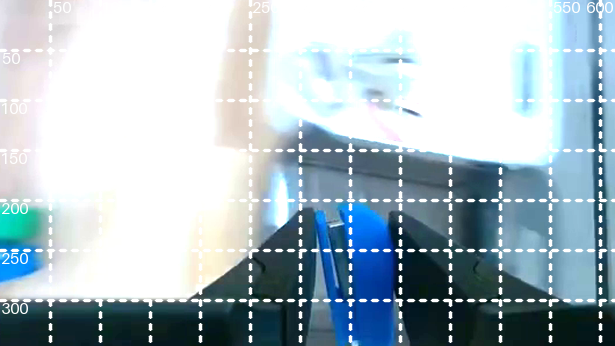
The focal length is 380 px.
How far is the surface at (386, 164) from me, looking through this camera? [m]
0.270
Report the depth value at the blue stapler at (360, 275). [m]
0.094
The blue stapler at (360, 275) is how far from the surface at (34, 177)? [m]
0.224
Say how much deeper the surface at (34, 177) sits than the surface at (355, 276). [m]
0.135
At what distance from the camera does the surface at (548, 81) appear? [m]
0.262
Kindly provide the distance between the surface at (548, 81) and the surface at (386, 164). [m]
0.130
